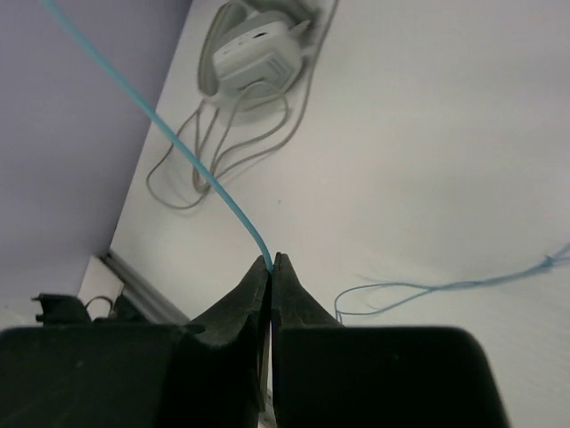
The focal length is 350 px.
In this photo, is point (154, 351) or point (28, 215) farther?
point (28, 215)

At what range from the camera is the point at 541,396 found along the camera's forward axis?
0.22 m

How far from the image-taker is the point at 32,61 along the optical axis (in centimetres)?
61.7

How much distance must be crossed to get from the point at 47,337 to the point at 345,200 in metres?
0.33

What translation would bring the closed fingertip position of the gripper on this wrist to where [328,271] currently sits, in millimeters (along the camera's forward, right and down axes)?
(199, 46, 35)

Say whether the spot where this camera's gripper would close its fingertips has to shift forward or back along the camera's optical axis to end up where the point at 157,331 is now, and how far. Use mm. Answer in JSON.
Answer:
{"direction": "back", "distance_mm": 116}

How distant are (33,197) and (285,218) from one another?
1.799 ft

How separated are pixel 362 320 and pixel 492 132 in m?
0.19

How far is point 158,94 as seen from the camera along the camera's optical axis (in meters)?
0.77

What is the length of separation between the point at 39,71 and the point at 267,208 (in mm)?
531

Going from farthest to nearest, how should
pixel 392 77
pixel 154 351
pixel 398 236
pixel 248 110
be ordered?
pixel 248 110 → pixel 392 77 → pixel 398 236 → pixel 154 351

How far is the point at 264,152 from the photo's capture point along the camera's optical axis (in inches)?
17.63

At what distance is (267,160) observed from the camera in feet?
1.46

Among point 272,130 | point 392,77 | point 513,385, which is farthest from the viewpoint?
point 272,130

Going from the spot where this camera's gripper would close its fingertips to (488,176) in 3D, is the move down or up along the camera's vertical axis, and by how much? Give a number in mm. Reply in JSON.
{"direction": "up", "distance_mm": 50}

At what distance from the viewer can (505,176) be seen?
0.26 metres

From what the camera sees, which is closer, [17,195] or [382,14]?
[382,14]

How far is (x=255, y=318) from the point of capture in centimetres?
8.2

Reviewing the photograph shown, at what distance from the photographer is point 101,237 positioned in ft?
2.50

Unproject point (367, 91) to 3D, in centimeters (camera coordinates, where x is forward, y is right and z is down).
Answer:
(36.4, 8.4, -13.0)

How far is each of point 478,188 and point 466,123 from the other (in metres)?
0.06

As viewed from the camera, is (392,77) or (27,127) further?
(27,127)

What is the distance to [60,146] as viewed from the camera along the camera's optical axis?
0.67 metres

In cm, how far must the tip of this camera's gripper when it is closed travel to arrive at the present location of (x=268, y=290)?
4.5

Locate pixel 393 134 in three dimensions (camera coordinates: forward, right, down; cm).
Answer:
(33.2, 10.1, -7.8)

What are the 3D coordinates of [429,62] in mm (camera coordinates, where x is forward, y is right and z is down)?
(323, 132, -142)

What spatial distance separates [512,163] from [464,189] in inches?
1.47
